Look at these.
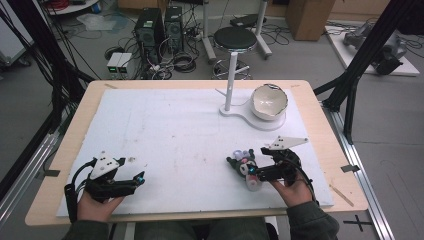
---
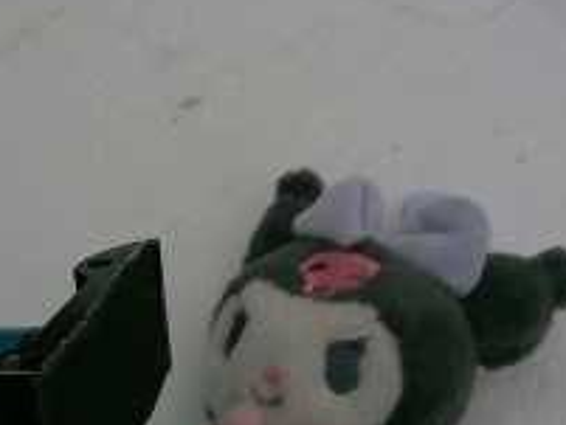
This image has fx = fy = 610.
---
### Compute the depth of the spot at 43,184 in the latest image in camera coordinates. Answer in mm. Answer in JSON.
{"estimate_mm": 229}

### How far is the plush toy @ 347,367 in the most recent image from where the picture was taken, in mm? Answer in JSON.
{"estimate_mm": 120}

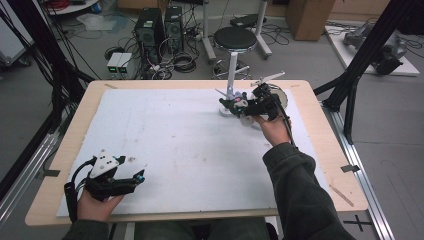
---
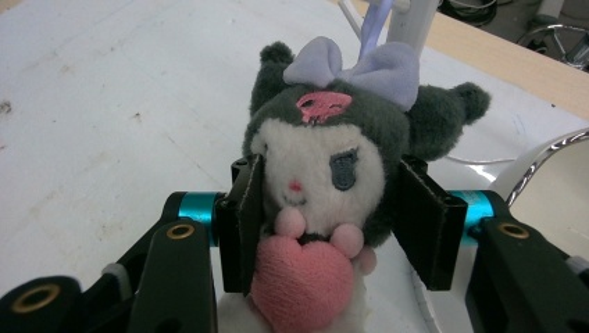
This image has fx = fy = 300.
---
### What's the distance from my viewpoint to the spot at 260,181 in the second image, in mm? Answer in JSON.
{"estimate_mm": 218}

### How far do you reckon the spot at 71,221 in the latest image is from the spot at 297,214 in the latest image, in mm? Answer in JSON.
{"estimate_mm": 246}

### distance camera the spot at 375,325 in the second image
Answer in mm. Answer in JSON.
{"estimate_mm": 123}

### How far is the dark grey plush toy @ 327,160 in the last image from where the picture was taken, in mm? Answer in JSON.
{"estimate_mm": 89}

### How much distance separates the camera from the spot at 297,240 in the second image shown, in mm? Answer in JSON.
{"estimate_mm": 154}

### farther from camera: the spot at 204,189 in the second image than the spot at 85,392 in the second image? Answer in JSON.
{"estimate": true}

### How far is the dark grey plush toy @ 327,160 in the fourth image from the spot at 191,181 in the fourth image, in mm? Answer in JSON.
{"estimate_mm": 194}

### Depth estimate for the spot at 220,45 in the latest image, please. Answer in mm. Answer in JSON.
{"estimate_mm": 334}

